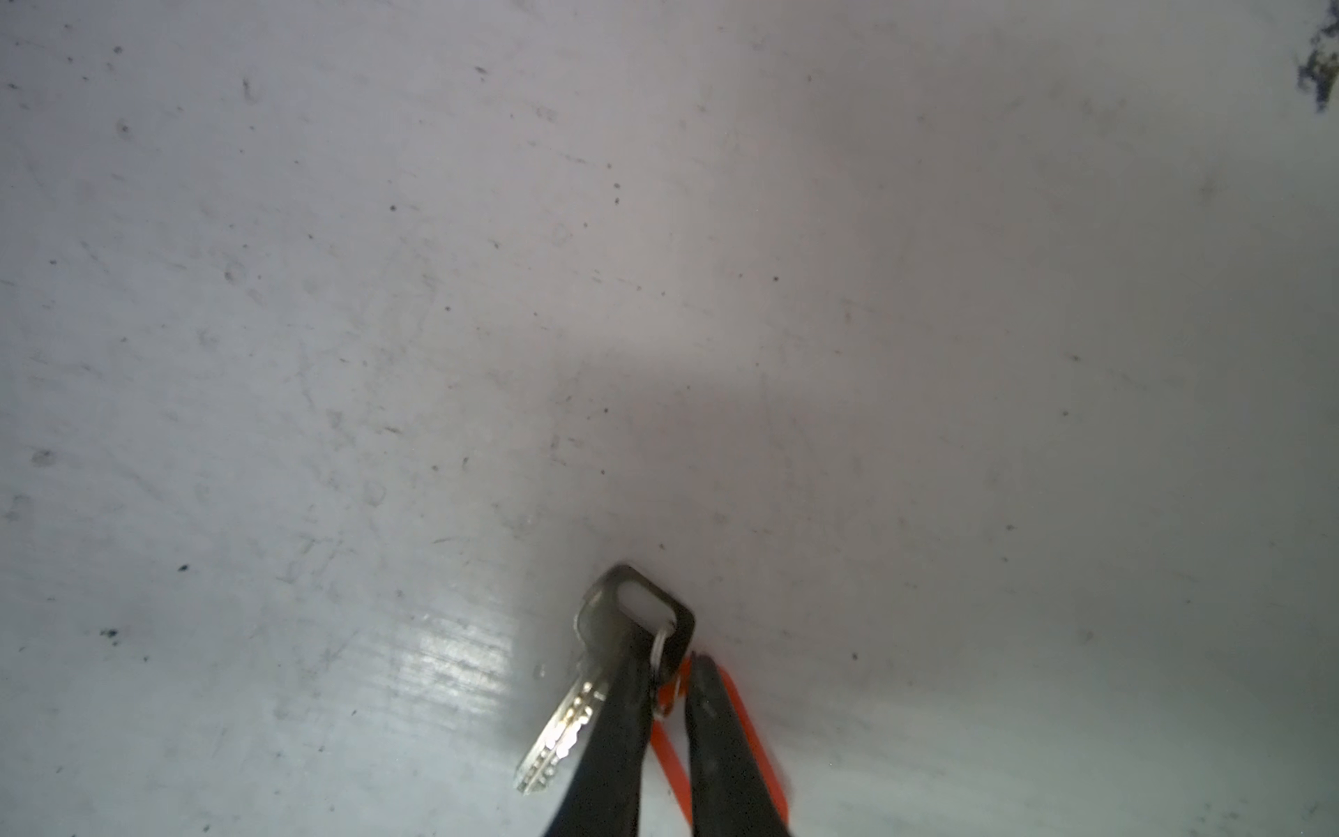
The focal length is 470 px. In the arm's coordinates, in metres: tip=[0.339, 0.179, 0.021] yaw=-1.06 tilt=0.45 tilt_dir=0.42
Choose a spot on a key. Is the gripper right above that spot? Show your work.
Key: pixel (611, 635)
Going straight down, the gripper lands at: (660, 651)
Gap right in the picture: about -0.011 m
Gap up in the picture: about 0.004 m
Picture right, in the arm's axes = (cos(yaw), sin(yaw)) = (cos(-1.06), sin(-1.06)) = (0.489, -0.872)
Picture up, in the arm's axes = (-sin(yaw), cos(yaw)) = (0.872, 0.489)
Move = gap right * picture right + gap up * picture up = -0.011 * (0.489, -0.872) + 0.004 * (0.872, 0.489) = (-0.002, 0.012) m
New position = tip + move = (0.339, 0.179) + (-0.002, 0.012) = (0.337, 0.191) m
Distance to move = sqrt((-0.002)^2 + 0.012^2) = 0.012 m
Lined up (within 0.02 m)? 0.012 < 0.02, so yes
